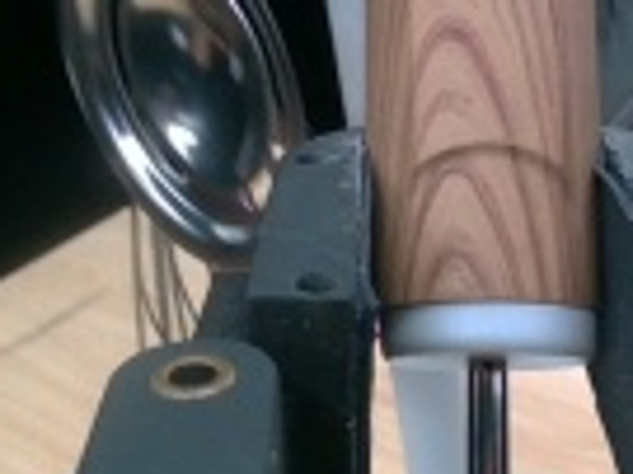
depth reading for the shiny round bowl seen at (175, 68) = 7.5 inches
depth reading for the point at (550, 213) = 3.7 inches
depth reading for the point at (208, 129) = 7.6 inches
depth reading for the point at (227, 166) = 7.7 inches
depth reading for the point at (410, 7) = 4.0 inches
depth reading for the point at (522, 213) = 3.7 inches
3D dist the point at (452, 58) to the shiny round bowl seen at (175, 68) = 4.0 inches
the point at (550, 213) to the point at (522, 213) dist = 0.1 inches
